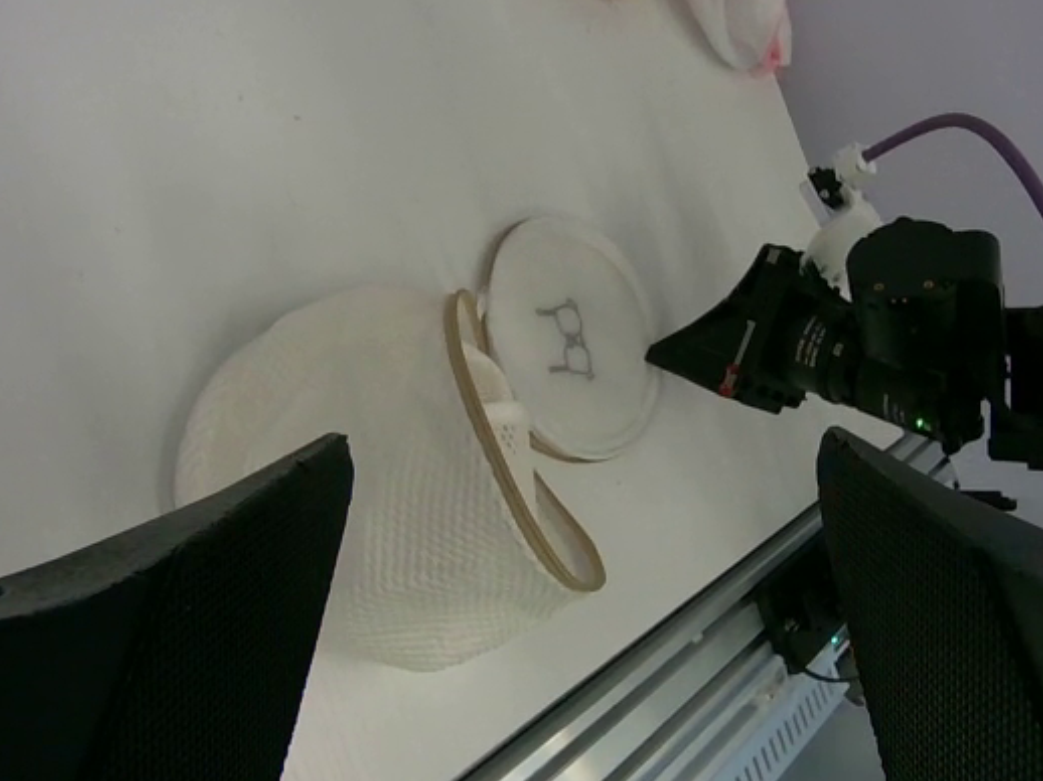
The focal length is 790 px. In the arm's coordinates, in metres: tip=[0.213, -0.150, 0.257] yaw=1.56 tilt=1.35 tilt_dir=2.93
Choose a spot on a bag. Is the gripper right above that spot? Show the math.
Bag: pixel (464, 552)
Where the gripper would land: (175, 569)
Gap right in the picture ≈ 0.074 m
Gap up in the picture ≈ 0.003 m
Picture right, in the arm's axes = (cos(yaw), sin(yaw)) = (cos(1.56), sin(1.56)) = (0.011, 1.000)
Picture up, in the arm's axes = (-sin(yaw), cos(yaw)) = (-1.000, 0.011)
Move = gap right × picture right + gap up × picture up = 0.074 × (0.011, 1.000) + 0.003 × (-1.000, 0.011) = (-0.002, 0.074) m
Target = tip + move = (0.213, -0.150) + (-0.002, 0.074) = (0.211, -0.076) m
Length of the move = √((-0.002)² + 0.074²) = 0.074 m
Lined up (within 0.02 m)? 0.074 ≥ 0.02, so no
